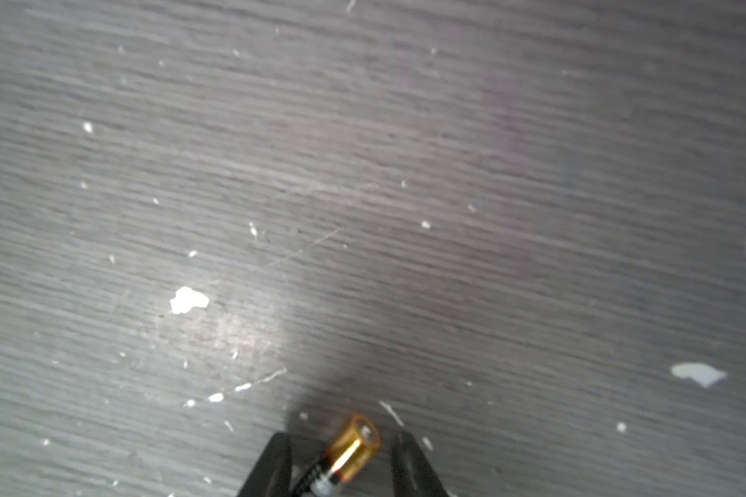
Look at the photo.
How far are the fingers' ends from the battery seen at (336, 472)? approximately 0.6 cm
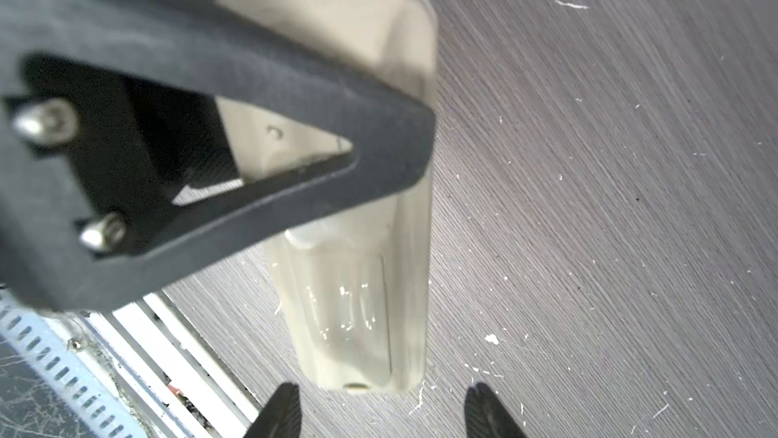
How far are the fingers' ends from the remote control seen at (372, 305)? approximately 2.3 cm
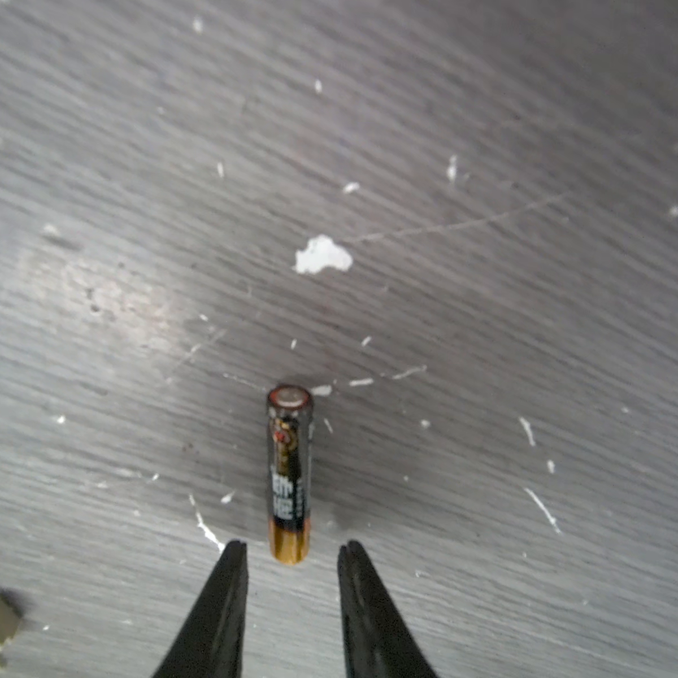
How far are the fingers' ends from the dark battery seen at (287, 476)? approximately 2.4 cm
